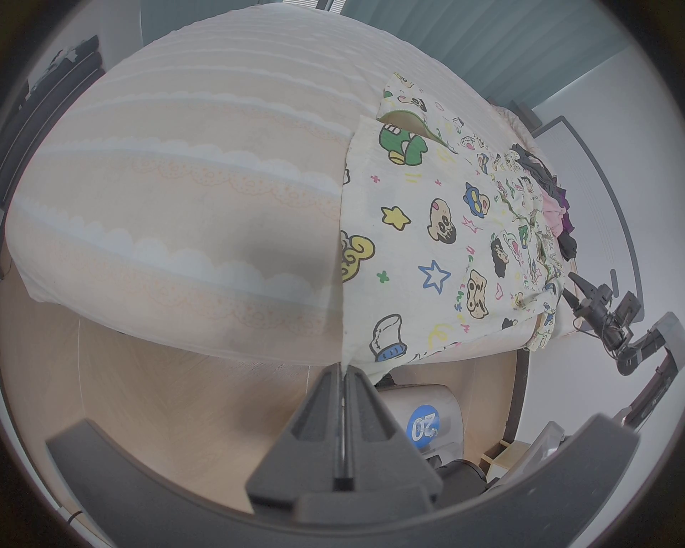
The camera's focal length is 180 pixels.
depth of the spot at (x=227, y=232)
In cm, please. around 9.6 cm
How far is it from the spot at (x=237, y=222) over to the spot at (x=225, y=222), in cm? around 0.7 cm
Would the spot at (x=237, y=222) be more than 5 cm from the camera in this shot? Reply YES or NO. YES
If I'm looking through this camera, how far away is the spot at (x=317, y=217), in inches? around 4.6 in
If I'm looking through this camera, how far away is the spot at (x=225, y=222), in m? around 0.096 m
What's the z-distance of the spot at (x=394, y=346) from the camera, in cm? around 11.6 cm
